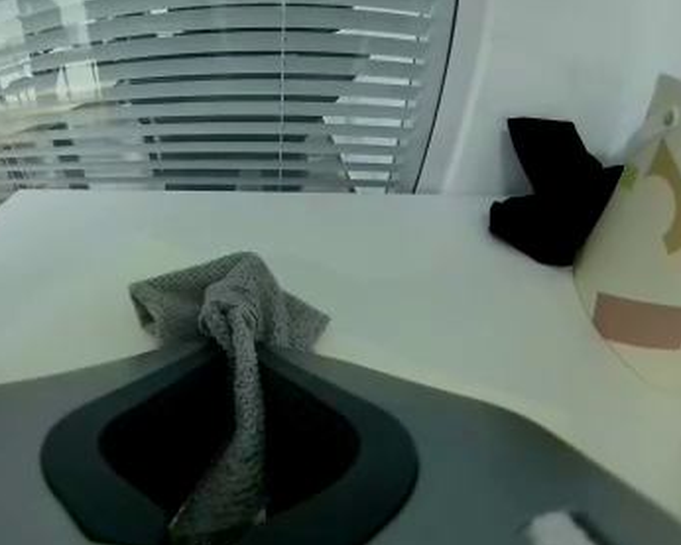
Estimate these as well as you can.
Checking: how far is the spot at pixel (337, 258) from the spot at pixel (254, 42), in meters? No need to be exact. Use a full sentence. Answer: The distance from the spot at pixel (337, 258) to the spot at pixel (254, 42) is 0.22 m.
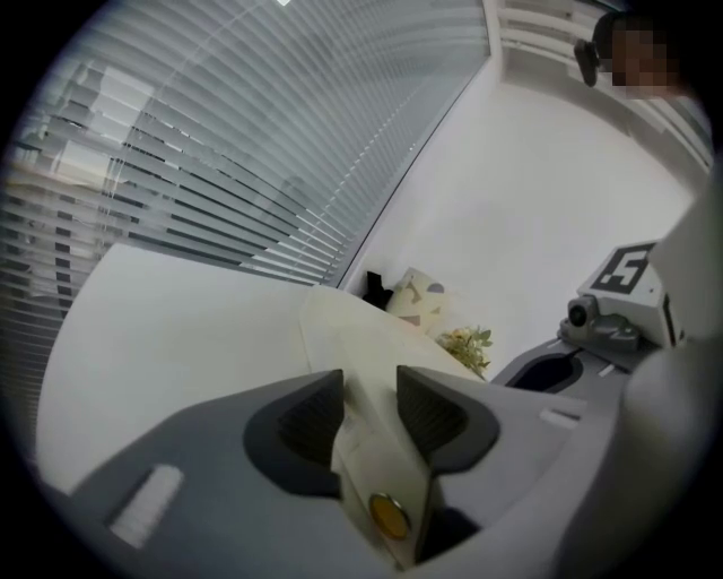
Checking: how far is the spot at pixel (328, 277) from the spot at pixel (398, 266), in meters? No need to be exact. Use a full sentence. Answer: The distance from the spot at pixel (328, 277) to the spot at pixel (398, 266) is 0.34 m.
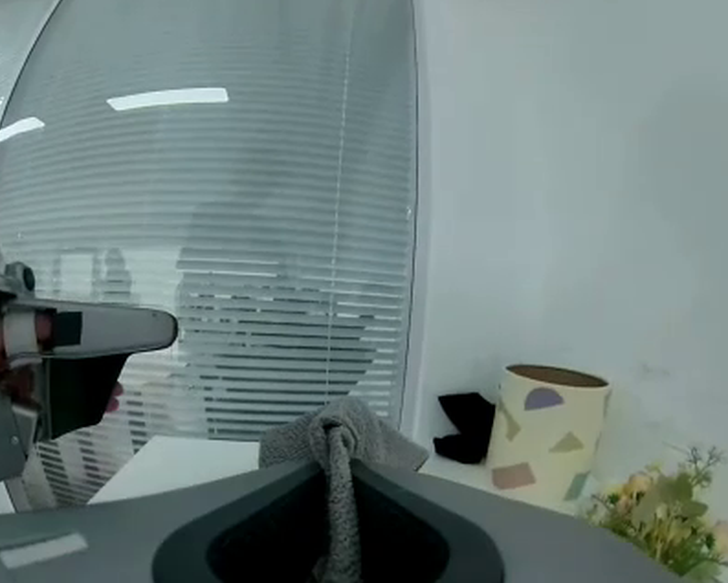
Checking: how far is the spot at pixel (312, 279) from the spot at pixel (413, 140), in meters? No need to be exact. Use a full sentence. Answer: The distance from the spot at pixel (312, 279) to the spot at pixel (413, 140) is 0.37 m.
